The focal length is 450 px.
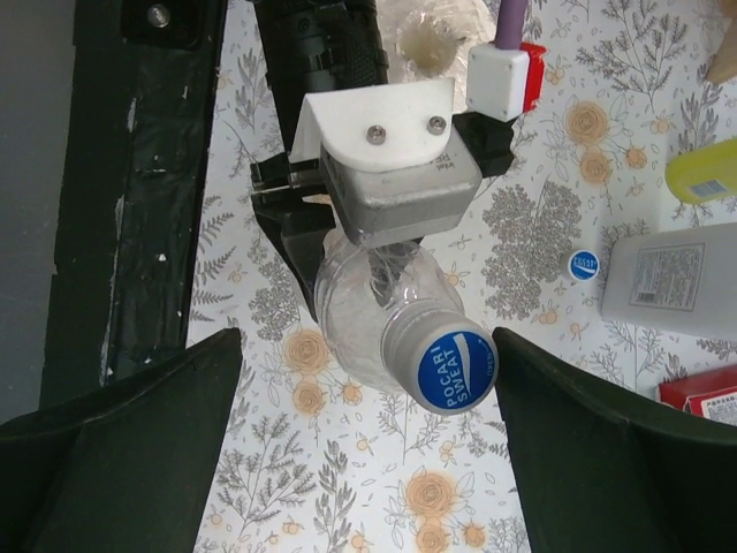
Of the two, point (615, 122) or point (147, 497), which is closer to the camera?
point (147, 497)

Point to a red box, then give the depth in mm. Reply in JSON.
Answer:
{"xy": [705, 398], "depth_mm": 374}

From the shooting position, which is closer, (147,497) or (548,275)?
(147,497)

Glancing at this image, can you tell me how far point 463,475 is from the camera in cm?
40.9

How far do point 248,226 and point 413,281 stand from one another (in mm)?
274

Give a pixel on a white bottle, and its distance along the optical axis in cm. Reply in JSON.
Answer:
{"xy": [674, 278], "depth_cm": 31.9}

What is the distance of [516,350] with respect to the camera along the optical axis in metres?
0.12

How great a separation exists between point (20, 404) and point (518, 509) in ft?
1.51

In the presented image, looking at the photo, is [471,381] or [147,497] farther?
[471,381]

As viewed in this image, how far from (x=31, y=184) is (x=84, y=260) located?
8.3 cm

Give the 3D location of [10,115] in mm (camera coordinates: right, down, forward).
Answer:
(-320, -148, 399)

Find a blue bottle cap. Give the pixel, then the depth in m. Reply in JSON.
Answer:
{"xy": [455, 369], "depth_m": 0.131}

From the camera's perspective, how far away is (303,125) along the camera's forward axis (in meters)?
0.15

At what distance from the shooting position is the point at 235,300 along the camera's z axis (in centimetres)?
40.3

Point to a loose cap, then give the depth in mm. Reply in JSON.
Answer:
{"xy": [584, 265], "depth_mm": 394}

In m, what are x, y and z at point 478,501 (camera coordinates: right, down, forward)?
(0.100, 0.201, 0.410)

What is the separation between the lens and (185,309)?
15.98 inches

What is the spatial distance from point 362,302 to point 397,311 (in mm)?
20

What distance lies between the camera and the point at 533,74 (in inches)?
5.06

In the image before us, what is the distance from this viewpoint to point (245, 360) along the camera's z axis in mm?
404

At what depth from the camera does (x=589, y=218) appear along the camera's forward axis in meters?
0.41
